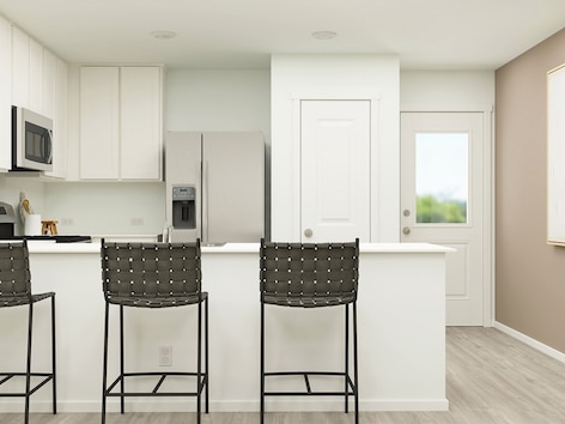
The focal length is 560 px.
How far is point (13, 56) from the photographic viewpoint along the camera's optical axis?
4196 millimetres

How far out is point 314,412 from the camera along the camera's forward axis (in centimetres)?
321

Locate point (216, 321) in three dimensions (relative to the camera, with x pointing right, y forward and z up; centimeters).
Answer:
(-38, 322, -63)

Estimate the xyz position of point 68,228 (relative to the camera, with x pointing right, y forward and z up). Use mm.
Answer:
(-2150, 5635, -163)

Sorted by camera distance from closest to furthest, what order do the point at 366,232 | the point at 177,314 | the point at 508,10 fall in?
the point at 177,314
the point at 508,10
the point at 366,232

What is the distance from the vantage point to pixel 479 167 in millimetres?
5719

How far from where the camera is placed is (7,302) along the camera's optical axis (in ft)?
9.11

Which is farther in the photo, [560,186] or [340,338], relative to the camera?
[560,186]

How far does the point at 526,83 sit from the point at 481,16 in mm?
1219

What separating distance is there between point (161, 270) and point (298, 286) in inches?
26.9

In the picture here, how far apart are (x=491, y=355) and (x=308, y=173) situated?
2.15 meters

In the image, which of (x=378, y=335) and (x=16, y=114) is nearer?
(x=378, y=335)

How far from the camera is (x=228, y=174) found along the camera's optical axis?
5.00 meters

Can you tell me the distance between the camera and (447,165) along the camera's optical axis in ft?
18.8

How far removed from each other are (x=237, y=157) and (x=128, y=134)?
114 cm

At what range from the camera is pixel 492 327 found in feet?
18.8

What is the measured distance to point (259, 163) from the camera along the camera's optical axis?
5.01m

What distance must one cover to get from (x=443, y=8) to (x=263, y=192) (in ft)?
6.87

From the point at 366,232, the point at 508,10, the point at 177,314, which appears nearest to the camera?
the point at 177,314

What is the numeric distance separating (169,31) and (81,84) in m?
1.39

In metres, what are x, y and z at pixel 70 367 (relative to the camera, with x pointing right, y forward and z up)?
(-1.22, 3.22, -0.89)

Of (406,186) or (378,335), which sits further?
(406,186)

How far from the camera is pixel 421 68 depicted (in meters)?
5.55
